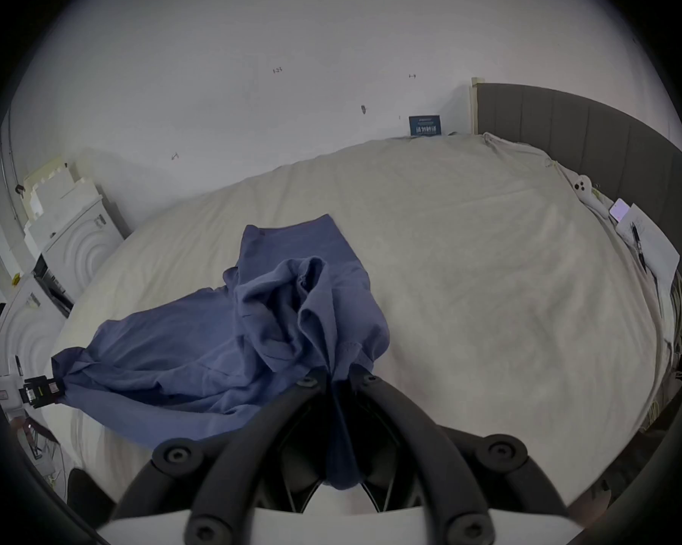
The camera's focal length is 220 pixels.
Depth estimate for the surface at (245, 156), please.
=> around 896mm
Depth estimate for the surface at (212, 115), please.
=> around 726mm
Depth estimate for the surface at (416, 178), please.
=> around 464mm
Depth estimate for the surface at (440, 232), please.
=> around 304mm
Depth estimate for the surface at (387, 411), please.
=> around 62mm
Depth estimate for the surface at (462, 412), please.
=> around 138mm
